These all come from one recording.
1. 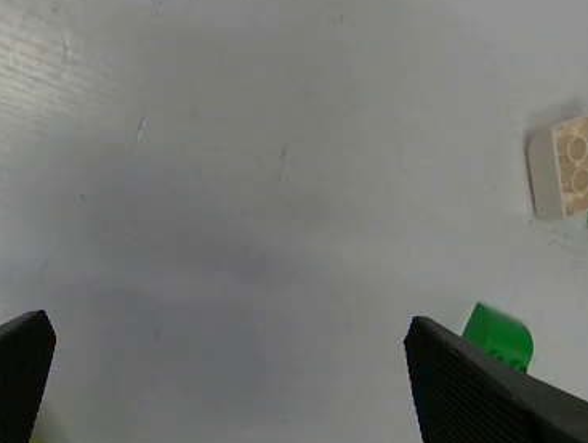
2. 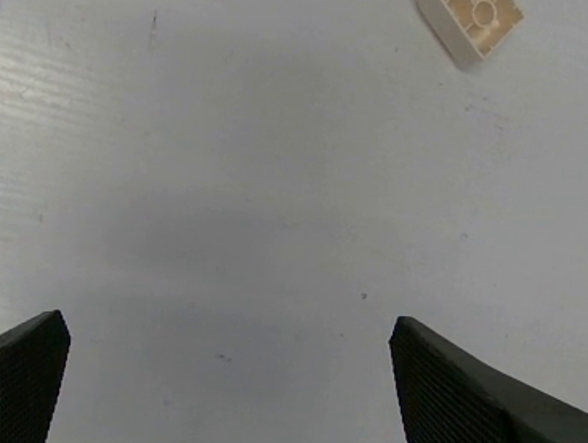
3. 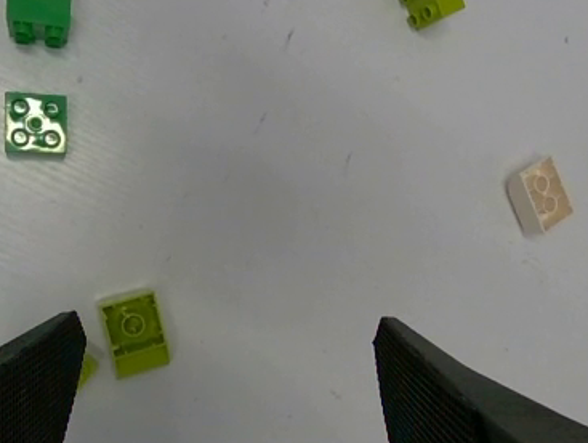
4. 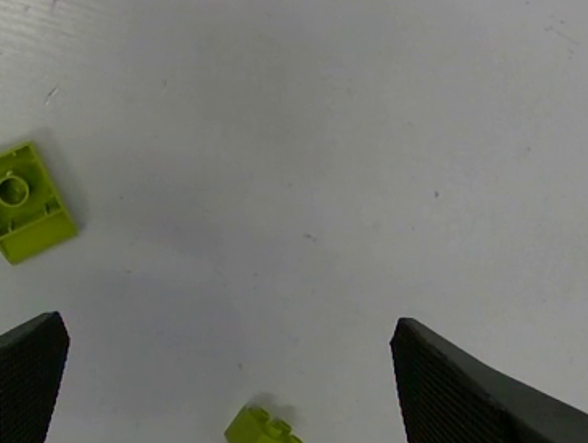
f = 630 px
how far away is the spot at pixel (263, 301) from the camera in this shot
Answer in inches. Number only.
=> 13
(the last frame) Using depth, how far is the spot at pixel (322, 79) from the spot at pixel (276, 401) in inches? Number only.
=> 7
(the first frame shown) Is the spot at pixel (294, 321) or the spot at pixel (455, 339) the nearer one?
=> spot at pixel (455, 339)
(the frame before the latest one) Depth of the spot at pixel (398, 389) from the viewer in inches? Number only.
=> 5
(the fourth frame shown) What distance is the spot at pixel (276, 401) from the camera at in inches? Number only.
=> 13
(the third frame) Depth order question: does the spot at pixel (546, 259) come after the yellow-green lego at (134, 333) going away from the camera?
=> yes
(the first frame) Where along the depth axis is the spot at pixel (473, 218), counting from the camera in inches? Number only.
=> 13
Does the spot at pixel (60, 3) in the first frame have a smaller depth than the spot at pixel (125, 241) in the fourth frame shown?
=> yes
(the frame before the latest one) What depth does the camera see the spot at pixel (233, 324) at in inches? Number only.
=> 15
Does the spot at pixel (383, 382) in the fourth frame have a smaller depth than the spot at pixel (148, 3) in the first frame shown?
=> no
